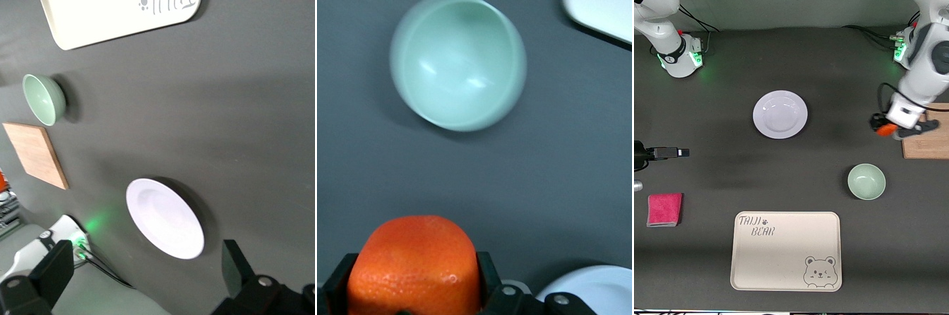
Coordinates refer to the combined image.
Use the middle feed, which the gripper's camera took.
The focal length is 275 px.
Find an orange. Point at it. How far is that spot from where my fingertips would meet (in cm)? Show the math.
Where the fingertips would meet: pixel (418, 276), depth ≈ 16.4 cm
Orange: pixel (414, 272), depth ≈ 11.7 cm
Forward = object depth - fingertip depth = 11.7 - 16.4 = -4.7 cm
Right of the fingertips ≈ 0.1 cm
Down from the fingertips ≈ -2.0 cm
Total distance = sqrt(forward^2 + right^2 + down^2) = sqrt((-4.7)^2 + 0.1^2 + (-2.0)^2) = 5.1 cm
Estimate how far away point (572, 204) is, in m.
0.39
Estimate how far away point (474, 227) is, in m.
0.39
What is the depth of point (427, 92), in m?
0.33
